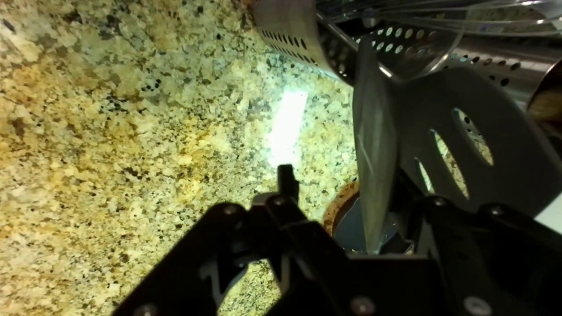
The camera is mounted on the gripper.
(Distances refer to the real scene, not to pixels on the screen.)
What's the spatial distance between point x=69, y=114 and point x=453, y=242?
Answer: 37.3 cm
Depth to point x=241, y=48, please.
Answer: 36.1 cm
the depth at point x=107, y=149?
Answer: 36.4 cm
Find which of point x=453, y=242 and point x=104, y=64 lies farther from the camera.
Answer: point x=104, y=64
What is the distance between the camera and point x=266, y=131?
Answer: 41.1 cm
